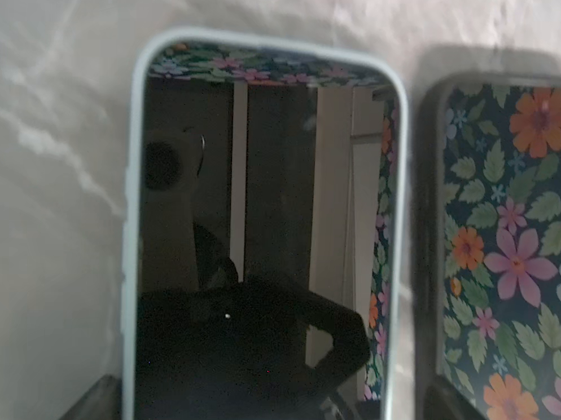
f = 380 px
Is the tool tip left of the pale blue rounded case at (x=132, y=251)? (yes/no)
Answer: No.
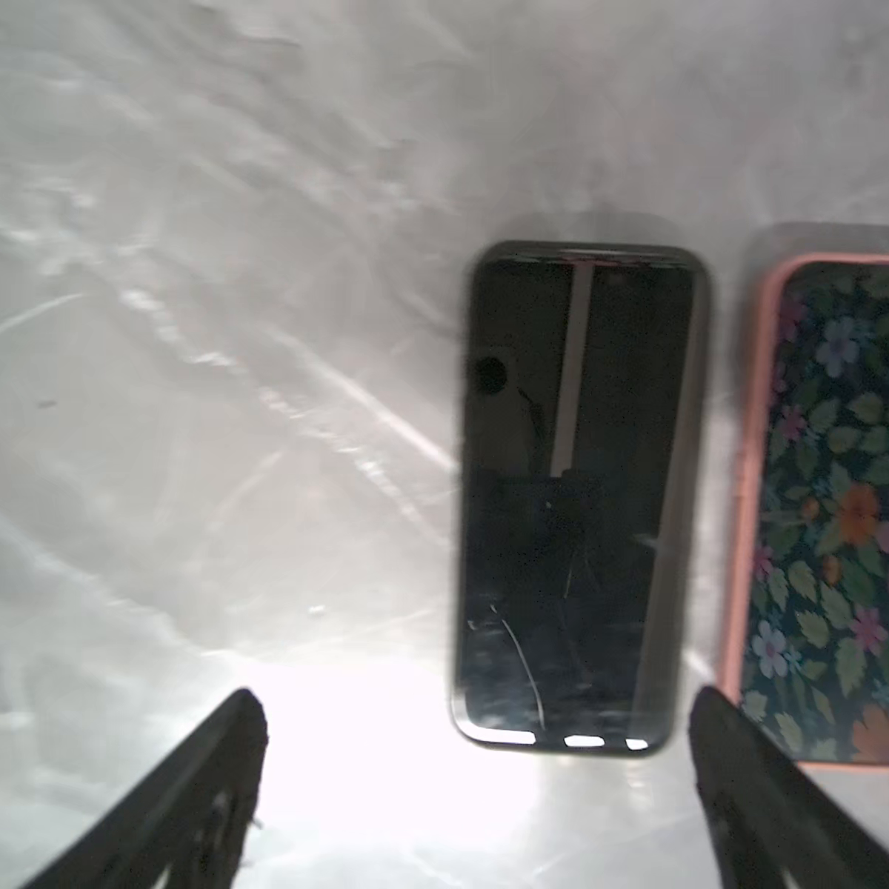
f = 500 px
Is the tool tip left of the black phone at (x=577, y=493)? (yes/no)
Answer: Yes.
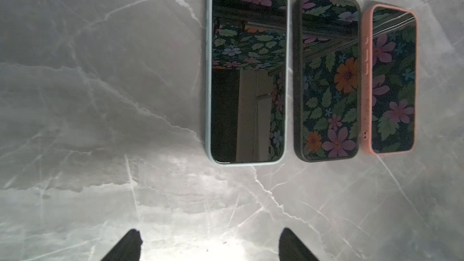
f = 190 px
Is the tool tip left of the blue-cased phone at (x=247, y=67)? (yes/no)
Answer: Yes.
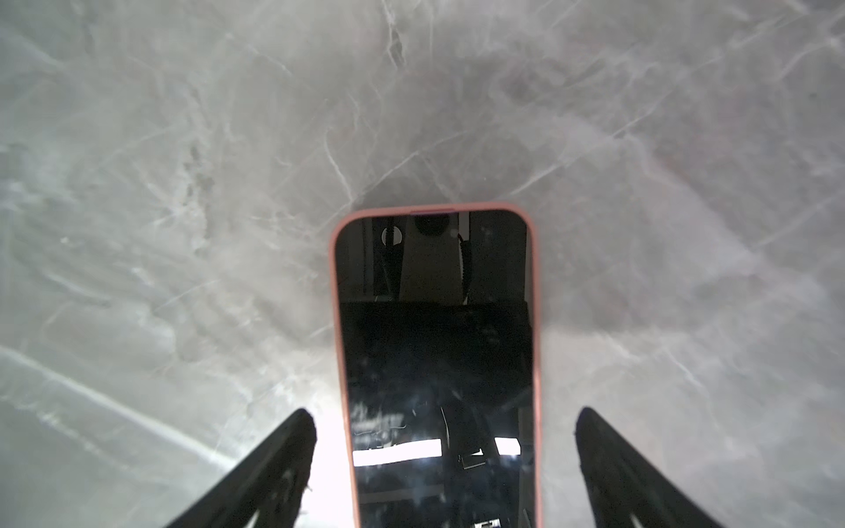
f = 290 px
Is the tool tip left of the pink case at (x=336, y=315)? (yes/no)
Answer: No.
